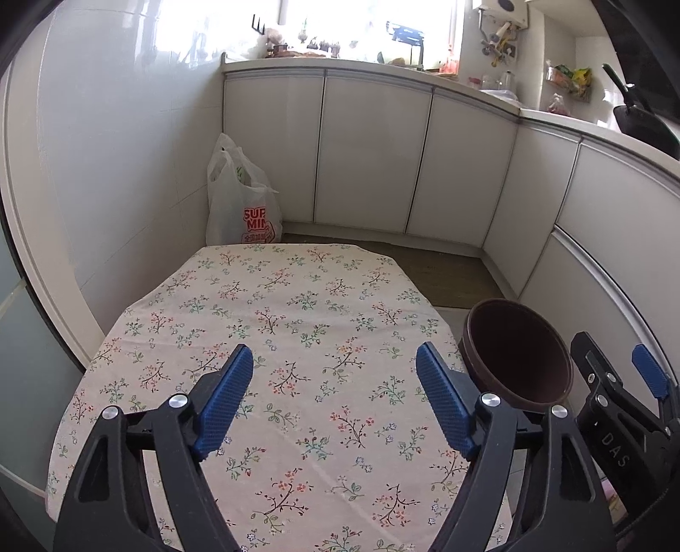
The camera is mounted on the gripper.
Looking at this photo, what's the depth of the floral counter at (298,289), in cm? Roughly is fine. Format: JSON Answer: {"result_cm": 49}
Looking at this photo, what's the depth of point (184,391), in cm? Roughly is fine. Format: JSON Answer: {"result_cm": 29}
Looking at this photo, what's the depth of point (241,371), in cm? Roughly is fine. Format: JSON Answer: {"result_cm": 10}
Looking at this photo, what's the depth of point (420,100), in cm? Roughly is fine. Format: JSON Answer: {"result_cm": 77}
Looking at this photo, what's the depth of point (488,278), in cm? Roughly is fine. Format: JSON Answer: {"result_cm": 106}
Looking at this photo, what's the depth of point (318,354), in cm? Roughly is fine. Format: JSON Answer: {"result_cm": 37}
